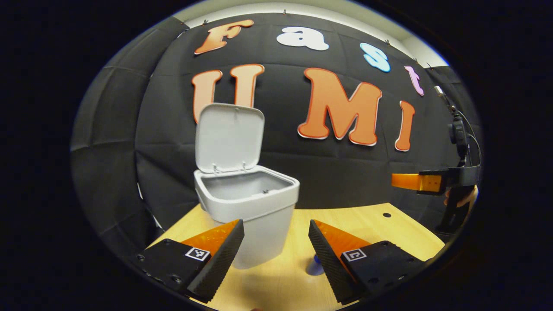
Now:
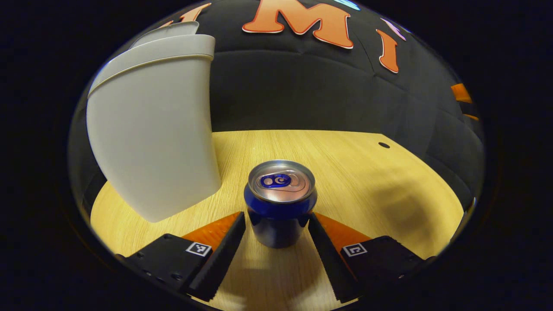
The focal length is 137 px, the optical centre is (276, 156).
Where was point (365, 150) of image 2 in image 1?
[370, 222]
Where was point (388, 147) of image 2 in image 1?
[389, 216]
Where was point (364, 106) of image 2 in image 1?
[376, 188]
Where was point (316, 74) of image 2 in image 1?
[345, 172]
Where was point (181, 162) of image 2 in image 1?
[273, 244]
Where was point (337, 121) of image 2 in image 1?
[354, 201]
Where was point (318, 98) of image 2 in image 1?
[343, 188]
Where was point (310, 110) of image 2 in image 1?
[337, 196]
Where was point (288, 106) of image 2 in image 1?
[322, 194]
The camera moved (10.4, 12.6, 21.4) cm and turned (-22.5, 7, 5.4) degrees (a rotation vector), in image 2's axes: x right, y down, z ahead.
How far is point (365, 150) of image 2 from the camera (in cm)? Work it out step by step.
Match in image 1: (370, 222)
Lens distortion: too large to triangulate
Estimated depth ≈ 38.2 cm
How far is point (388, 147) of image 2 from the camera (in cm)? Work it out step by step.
Match in image 1: (389, 216)
Lens distortion: too large to triangulate
Estimated depth ≈ 41.2 cm
